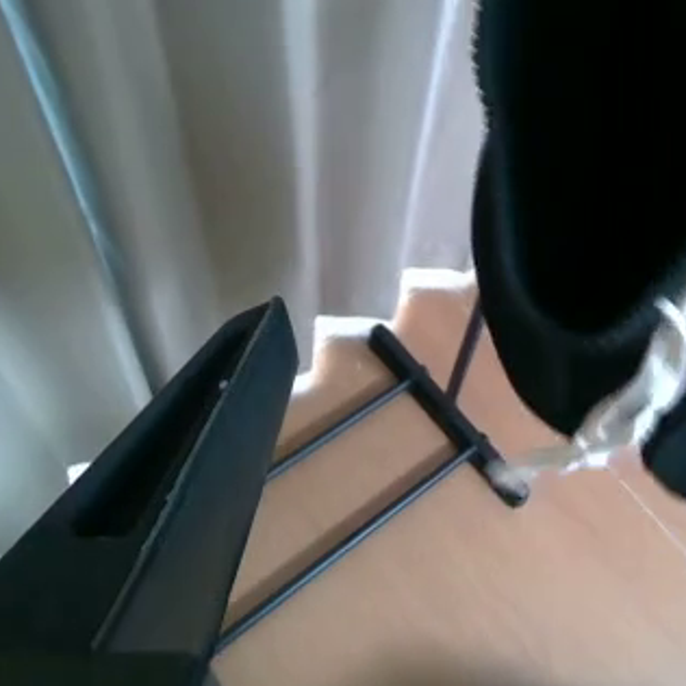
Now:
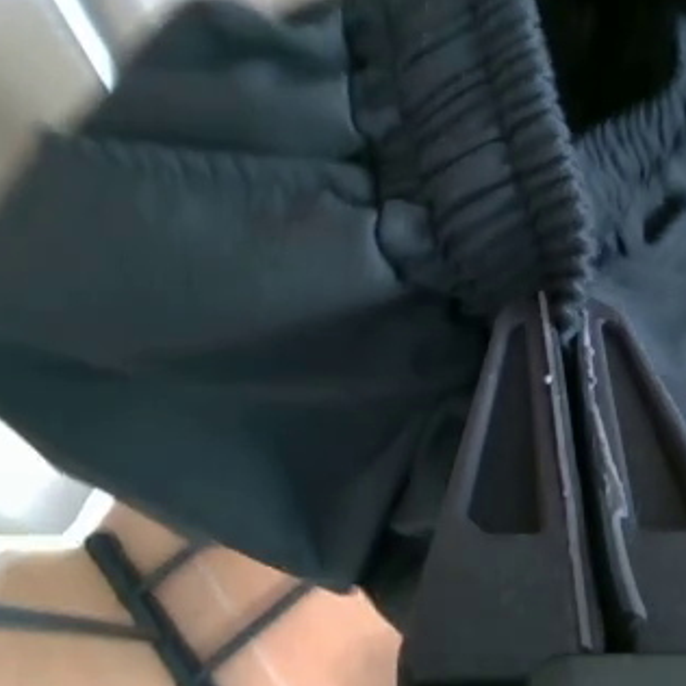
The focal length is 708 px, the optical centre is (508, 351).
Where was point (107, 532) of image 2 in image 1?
out of view
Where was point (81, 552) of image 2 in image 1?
out of view
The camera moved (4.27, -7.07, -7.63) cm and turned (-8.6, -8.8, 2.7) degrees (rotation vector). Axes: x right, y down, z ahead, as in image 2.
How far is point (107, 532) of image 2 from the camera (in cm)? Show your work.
Match in image 1: out of view, so can't triangulate
Depth ~ 109.7 cm
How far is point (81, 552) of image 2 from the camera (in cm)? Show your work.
Match in image 1: out of view, so can't triangulate
Depth ~ 108.6 cm
